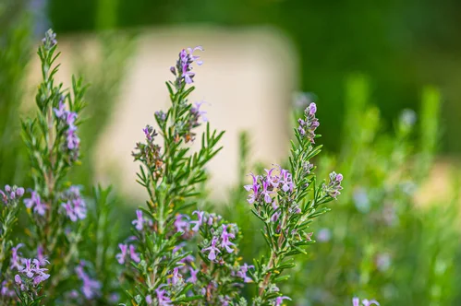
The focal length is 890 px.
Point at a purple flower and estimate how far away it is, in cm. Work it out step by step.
Position in the image: (309, 123)
Edge pixels: (307, 138), (311, 102)
Size in pixels = sqrt((311 - 307)^2 + (138 - 102)^2) = 36 px
Physical size ≈ 2.2 cm
Depth = focal length * physical size / size in pixels = 890 * 2.2 / 36 = 54.4 cm
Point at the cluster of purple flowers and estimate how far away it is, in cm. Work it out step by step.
Position in the image: (71, 127)
Edge pixels: (60, 98), (77, 156)
Size in pixels = sqrt((77 - 60)^2 + (156 - 98)^2) = 60 px
Physical size ≈ 4.0 cm
Depth = focal length * physical size / size in pixels = 890 * 4.0 / 60 = 59.3 cm
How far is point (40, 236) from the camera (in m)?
0.62
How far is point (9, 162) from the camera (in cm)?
79.4
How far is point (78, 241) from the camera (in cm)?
64.2
